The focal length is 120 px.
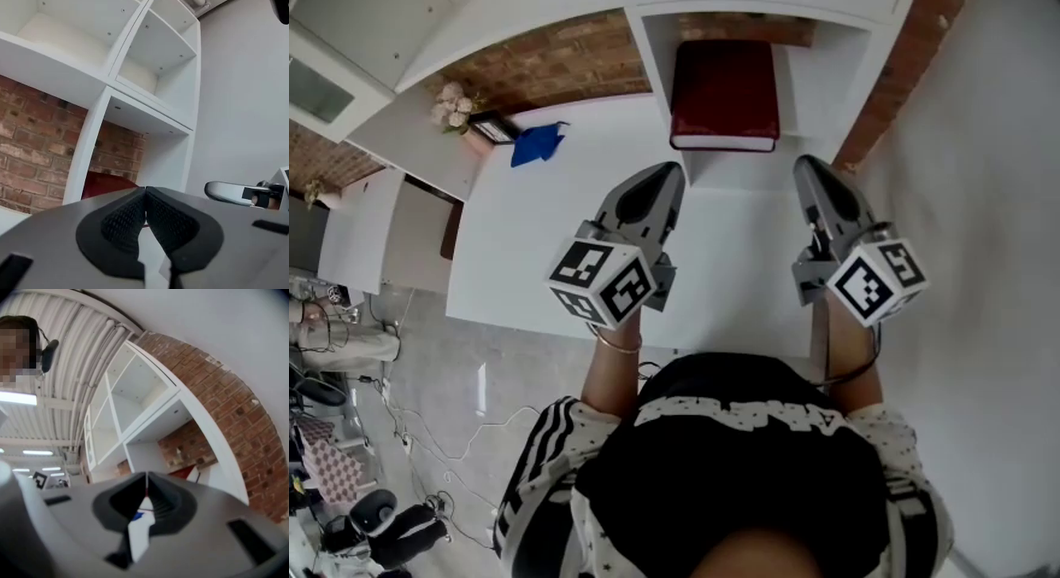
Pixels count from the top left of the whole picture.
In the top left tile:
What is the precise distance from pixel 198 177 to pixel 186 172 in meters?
0.349

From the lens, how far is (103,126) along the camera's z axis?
0.494 meters

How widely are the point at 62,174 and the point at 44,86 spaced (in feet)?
1.039

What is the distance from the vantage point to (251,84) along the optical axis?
0.456 m

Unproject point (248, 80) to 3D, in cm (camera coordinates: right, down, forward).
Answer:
(56.0, -33.0, 47.1)

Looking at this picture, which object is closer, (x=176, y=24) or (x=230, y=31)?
(x=176, y=24)

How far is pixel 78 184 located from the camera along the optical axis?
7.24 inches

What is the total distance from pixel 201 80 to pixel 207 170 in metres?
0.602

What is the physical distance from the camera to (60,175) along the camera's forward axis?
1.328 ft

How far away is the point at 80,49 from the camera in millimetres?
345

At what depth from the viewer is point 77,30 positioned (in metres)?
0.321

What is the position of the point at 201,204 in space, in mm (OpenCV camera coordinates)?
(38, 42, 75)

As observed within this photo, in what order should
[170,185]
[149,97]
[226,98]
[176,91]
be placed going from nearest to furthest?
[149,97] → [170,185] → [176,91] → [226,98]

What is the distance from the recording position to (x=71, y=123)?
41.8 cm

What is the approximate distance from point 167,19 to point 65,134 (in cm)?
75.3

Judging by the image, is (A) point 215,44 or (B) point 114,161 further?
(A) point 215,44

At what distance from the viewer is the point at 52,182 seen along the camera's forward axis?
38.7 cm

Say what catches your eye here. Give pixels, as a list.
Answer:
- book (106,183)
